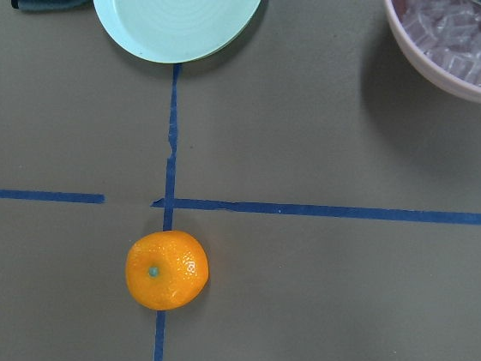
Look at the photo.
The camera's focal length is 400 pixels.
[request] Does the orange at (166, 265) have a width larger than 1.7 inches? True or false?
[reply] True.
[request] Image-space vertical direction needed to move the orange at (166, 265) onto the plate at (159, 30): up or down?
[reply] up
[request] Should the orange at (166, 265) be slid right or left to be centred horizontally, assuming the camera doesn't move?
[reply] right
